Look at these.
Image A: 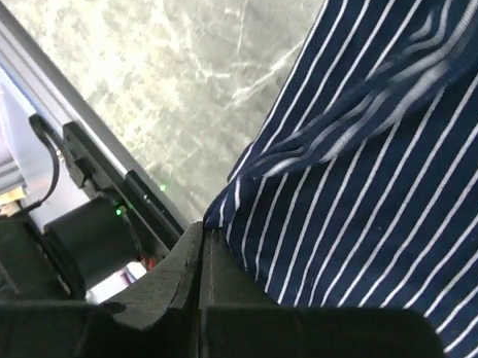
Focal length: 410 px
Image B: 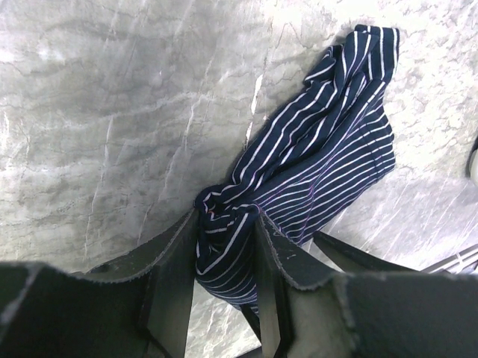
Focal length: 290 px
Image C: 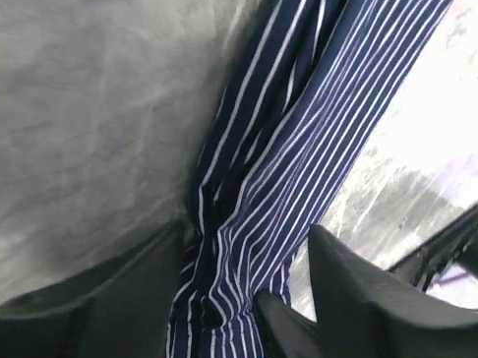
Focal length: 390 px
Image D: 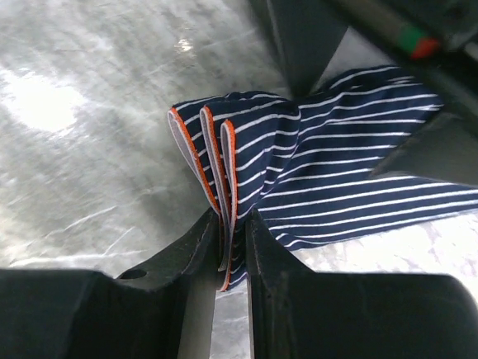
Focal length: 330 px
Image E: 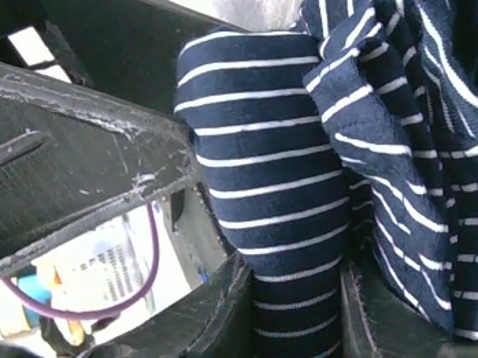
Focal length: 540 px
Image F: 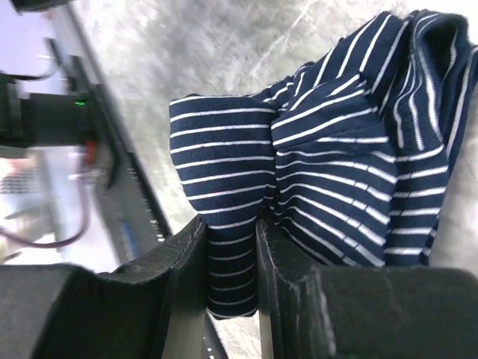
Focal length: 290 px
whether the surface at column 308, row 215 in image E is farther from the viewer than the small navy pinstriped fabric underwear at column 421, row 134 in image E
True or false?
true

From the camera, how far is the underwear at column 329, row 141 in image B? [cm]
16.1

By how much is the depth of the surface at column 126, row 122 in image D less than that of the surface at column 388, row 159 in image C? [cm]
9.5

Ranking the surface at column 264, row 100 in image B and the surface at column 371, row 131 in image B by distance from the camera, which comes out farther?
surface at column 371, row 131 in image B

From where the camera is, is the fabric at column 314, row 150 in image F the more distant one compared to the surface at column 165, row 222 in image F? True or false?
false

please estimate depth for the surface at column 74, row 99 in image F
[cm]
34.5

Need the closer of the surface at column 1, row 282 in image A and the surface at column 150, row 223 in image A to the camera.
surface at column 1, row 282 in image A

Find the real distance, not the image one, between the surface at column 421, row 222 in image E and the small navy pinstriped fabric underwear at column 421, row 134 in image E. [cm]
1.5

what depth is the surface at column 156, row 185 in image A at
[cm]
29.8

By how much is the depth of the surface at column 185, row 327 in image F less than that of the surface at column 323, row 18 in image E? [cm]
2.8

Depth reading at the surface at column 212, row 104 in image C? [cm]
12.9

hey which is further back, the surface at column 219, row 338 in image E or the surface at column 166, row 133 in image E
surface at column 166, row 133 in image E

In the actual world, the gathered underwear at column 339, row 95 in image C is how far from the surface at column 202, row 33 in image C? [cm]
5.8

